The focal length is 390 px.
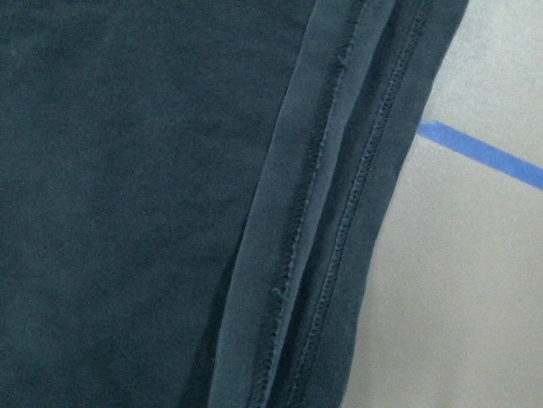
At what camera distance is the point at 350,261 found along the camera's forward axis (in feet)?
0.56

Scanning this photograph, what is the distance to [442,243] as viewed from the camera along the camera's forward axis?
0.600ft

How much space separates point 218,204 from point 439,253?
104 millimetres

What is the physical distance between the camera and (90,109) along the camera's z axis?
0.543 feet

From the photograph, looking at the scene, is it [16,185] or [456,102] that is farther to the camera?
[456,102]

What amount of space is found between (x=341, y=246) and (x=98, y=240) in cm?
10.2

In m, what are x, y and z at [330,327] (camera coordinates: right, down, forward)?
(0.024, 0.052, 0.164)

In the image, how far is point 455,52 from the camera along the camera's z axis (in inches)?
7.61

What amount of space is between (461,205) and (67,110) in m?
0.18

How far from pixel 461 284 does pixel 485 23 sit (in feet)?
0.43

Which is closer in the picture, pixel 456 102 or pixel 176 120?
pixel 176 120

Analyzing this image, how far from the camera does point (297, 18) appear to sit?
0.18 m

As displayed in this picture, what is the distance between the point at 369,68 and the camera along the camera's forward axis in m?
0.18

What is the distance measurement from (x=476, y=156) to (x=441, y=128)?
0.02m

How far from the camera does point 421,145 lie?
18.7 cm

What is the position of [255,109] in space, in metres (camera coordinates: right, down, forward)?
(-0.007, -0.041, 0.172)

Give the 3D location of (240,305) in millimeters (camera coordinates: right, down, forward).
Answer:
(-13, 42, 160)

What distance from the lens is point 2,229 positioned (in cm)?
15.8

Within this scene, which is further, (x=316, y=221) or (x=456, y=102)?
(x=456, y=102)

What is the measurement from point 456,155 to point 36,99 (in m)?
0.19

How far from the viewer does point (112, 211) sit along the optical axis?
163 millimetres
